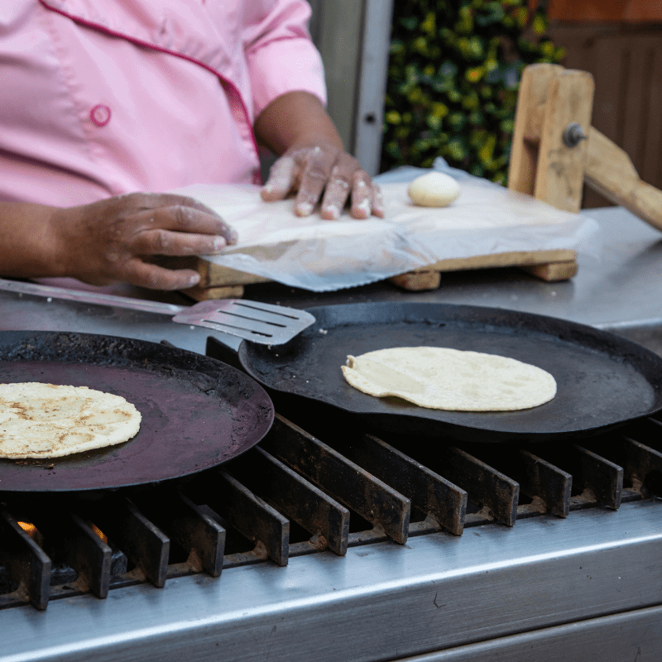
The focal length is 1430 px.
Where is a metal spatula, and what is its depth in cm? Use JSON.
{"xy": [198, 314], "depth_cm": 99.8}
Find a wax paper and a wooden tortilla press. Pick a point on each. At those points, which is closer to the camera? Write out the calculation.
Wax paper: pixel (391, 233), depth: about 117.3 cm
Wooden tortilla press: pixel (537, 175), depth: about 133.5 cm
Depths: 117.3 < 133.5
Closer to the camera: wax paper
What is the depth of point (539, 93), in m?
1.334
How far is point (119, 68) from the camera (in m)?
1.225
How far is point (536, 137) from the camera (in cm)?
135.6
